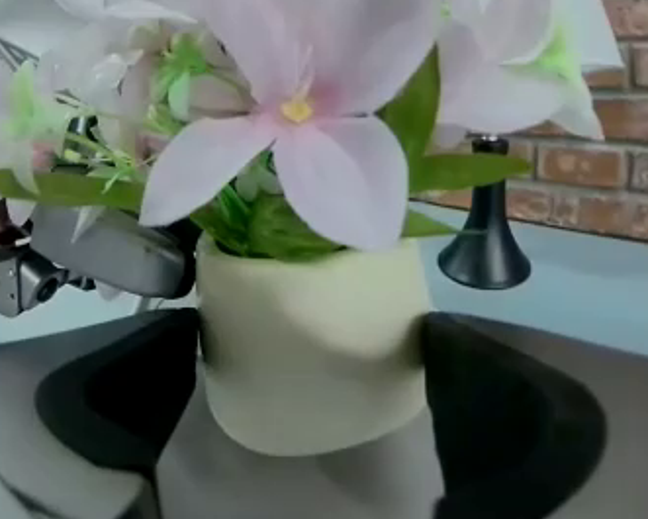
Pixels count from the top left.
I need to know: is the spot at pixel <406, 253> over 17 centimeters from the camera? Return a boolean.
False
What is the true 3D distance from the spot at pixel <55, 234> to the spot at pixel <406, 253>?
14.2 centimeters
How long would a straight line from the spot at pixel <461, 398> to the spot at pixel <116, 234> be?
13.0 centimeters
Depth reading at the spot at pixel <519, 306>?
24.1 centimeters
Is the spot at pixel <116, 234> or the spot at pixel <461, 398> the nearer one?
The spot at pixel <461, 398>
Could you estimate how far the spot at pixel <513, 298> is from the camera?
25.1 centimeters
